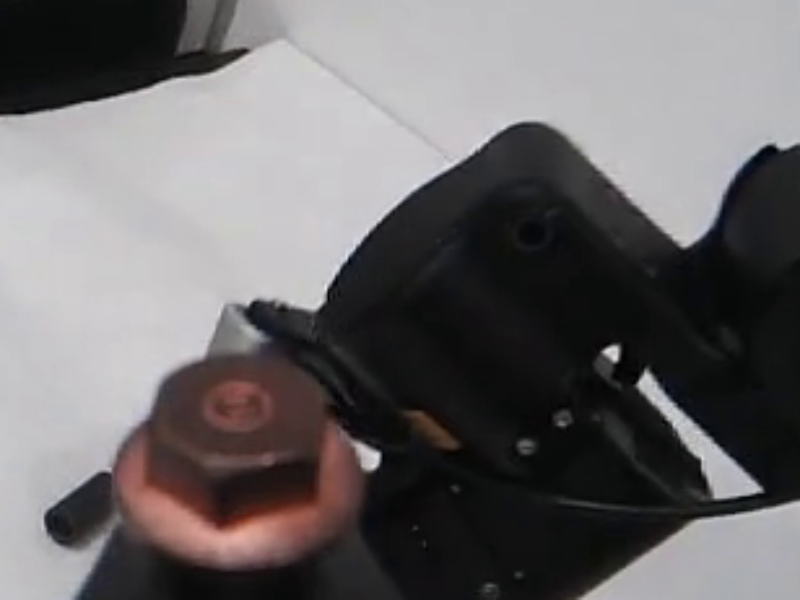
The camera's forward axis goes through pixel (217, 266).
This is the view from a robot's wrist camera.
In cm, what is the displacement from the camera's optical center to the rusty bolt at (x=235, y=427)? Use the axes x right, y down, z forward. Answer: (0.1, 1.2, 9.5)
